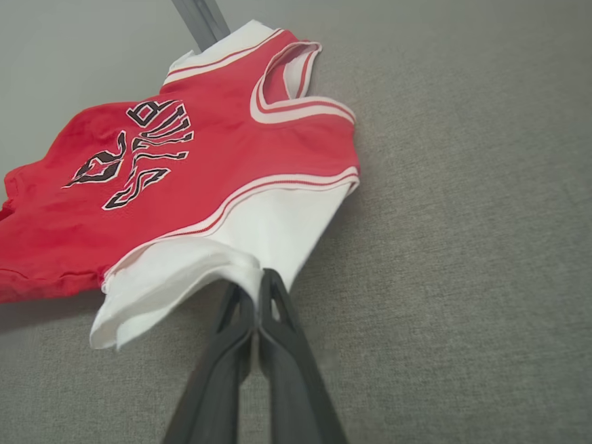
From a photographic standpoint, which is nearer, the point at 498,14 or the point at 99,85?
the point at 498,14

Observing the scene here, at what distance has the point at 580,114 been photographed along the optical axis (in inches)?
7.50

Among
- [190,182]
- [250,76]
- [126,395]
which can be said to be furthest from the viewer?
[250,76]

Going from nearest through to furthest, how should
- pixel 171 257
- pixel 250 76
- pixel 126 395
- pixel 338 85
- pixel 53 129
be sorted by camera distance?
pixel 171 257, pixel 126 395, pixel 338 85, pixel 250 76, pixel 53 129

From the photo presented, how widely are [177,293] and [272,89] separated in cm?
23.2

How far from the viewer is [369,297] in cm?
16.8

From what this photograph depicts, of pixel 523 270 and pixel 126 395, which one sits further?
pixel 126 395

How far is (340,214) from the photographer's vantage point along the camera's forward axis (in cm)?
20.1

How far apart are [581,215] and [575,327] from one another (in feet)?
0.171

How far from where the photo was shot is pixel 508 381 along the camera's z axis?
13.2 cm

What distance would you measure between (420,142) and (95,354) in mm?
252

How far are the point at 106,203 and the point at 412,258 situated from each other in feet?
0.767

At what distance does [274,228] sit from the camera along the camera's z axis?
164 mm

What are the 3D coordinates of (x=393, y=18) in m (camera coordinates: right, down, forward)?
(0.084, -0.179, 0.319)

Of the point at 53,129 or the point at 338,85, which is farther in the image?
the point at 53,129

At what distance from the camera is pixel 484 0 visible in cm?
28.9

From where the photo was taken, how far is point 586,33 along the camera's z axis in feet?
0.741

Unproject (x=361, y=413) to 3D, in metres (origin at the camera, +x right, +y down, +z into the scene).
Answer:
(0.028, 0.082, 0.140)

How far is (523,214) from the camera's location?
0.550 ft

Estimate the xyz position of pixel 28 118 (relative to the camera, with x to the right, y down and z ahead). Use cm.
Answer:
(-67.9, -26.7, 78.3)

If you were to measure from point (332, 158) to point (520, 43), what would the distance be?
15.2cm

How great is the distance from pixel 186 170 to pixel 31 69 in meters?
0.738

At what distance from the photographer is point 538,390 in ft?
0.421
